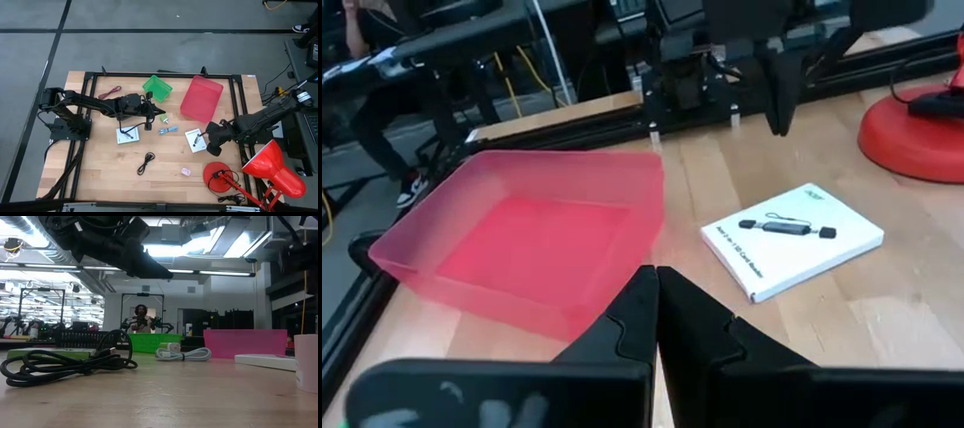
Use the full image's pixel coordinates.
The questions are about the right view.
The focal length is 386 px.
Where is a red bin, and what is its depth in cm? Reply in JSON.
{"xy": [530, 242], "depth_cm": 42.7}
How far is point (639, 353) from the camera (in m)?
0.060
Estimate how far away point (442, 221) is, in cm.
44.4
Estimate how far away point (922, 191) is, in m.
0.340
